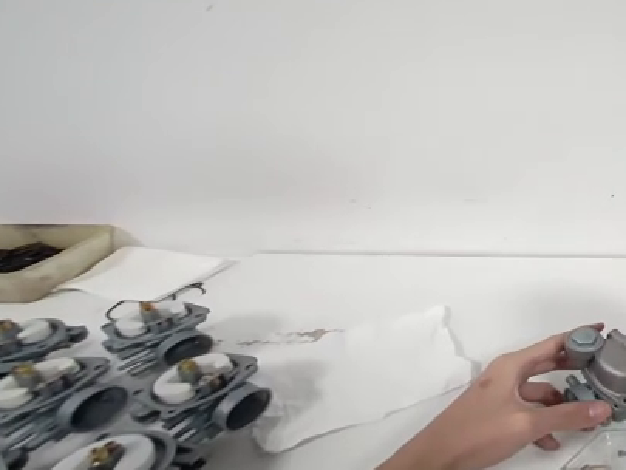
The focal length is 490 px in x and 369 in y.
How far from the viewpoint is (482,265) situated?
1.888 ft

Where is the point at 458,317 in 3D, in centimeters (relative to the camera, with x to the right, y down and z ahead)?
(13.3, 11.5, 51.8)

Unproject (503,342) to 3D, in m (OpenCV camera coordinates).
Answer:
(0.162, 0.140, 0.467)

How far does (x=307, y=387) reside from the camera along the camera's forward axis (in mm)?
490

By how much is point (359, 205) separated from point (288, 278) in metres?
0.23

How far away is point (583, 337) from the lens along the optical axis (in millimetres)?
330

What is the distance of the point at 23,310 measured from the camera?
2.429 feet

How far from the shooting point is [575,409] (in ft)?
1.02

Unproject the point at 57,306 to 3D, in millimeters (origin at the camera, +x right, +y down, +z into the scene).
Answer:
(-231, 88, 725)

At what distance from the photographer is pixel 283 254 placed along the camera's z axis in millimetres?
731

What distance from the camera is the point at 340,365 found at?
1.663 feet

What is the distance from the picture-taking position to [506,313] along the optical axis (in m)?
0.50

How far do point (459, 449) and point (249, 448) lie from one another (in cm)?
17.9

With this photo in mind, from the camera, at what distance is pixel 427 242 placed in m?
0.65
